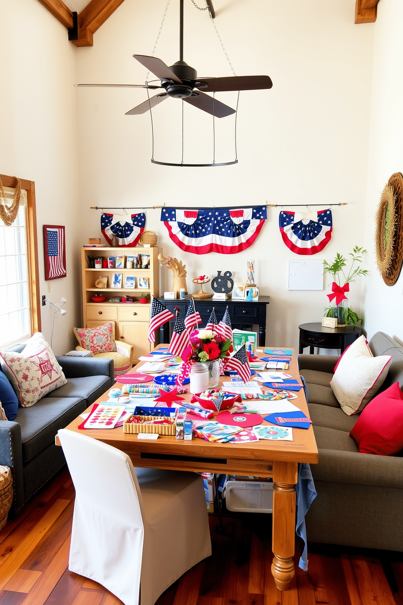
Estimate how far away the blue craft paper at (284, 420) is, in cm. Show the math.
Edges: (265, 416), (311, 422)
Real size ≈ 23.2 cm
Size in pixels = √((311 - 265)² + (422 - 416)²) = 46 px
Focal length ≈ 470 px
Depth = focal length · real size / size in pixels = 470 · 23.2 / 46 = 237.0 cm
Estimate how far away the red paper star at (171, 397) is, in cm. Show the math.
Edges: (155, 399), (183, 399)
Real size ≈ 14.9 cm
Size in pixels = 183 - 155 = 28 px
Depth = focal length · real size / size in pixels = 470 · 14.9 / 28 = 250.1 cm
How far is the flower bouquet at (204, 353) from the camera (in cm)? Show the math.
Edges: (176, 383), (232, 348)
Real size ≈ 36.4 cm
Size in pixels = √((232 - 176)² + (383 - 348)²) = 66 px
Depth = focal length · real size / size in pixels = 470 · 36.4 / 66 = 259.2 cm
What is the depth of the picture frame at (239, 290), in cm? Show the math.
Edges: (238, 281), (238, 299)
Real size ≈ 20.2 cm
Size in pixels = 299 - 281 = 18 px
Depth = focal length · real size / size in pixels = 470 · 20.2 / 18 = 527.4 cm
